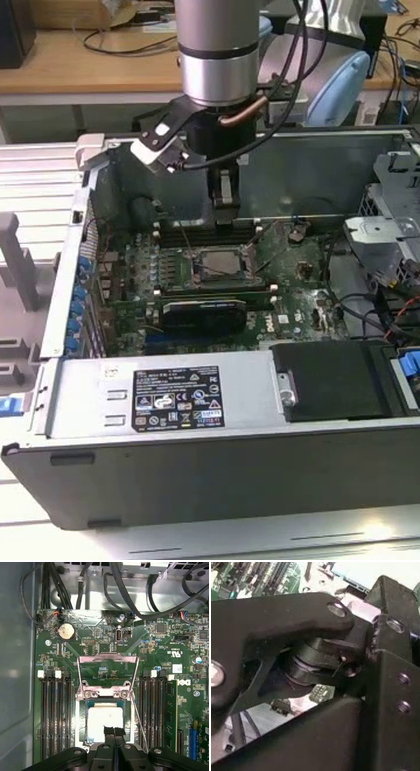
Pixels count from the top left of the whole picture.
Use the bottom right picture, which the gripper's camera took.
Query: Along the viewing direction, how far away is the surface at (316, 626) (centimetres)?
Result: 10.5cm or so.
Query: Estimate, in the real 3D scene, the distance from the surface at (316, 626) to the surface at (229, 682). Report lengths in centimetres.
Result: Straight line: 3.6cm.
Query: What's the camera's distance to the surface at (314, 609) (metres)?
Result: 0.110m.
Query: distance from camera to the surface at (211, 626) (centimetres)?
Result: About 8.6cm.
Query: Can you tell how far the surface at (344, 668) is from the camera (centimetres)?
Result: Maybe 11.7cm.
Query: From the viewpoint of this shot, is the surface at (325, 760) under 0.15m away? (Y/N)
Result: Y
